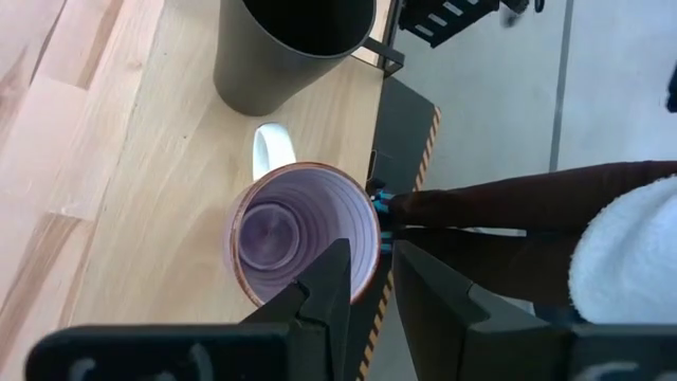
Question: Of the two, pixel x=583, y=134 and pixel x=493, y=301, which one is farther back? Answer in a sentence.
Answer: Pixel x=583, y=134 is the more distant one.

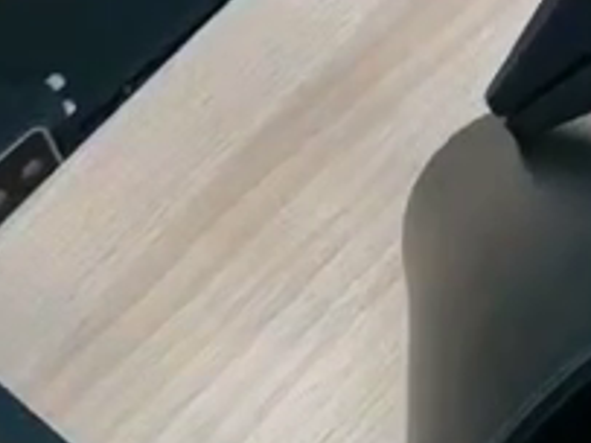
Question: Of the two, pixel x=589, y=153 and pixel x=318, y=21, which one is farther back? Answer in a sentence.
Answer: Pixel x=318, y=21 is the more distant one.

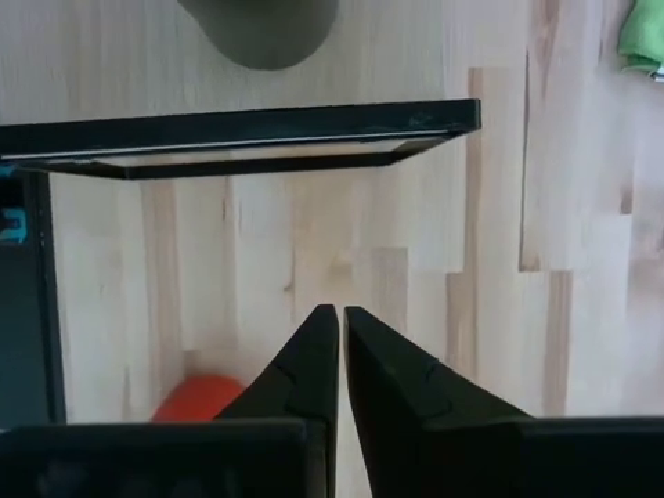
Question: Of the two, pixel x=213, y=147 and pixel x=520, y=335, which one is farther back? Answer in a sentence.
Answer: Pixel x=520, y=335 is the more distant one.

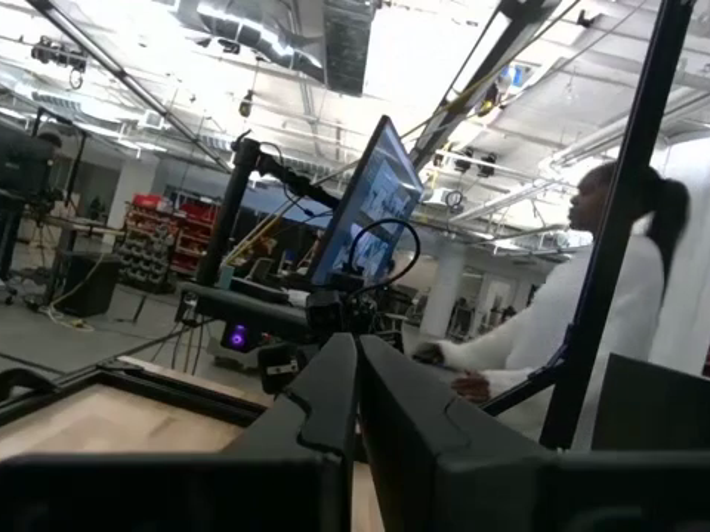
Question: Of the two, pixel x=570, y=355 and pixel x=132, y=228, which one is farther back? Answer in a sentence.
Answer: Pixel x=132, y=228 is the more distant one.

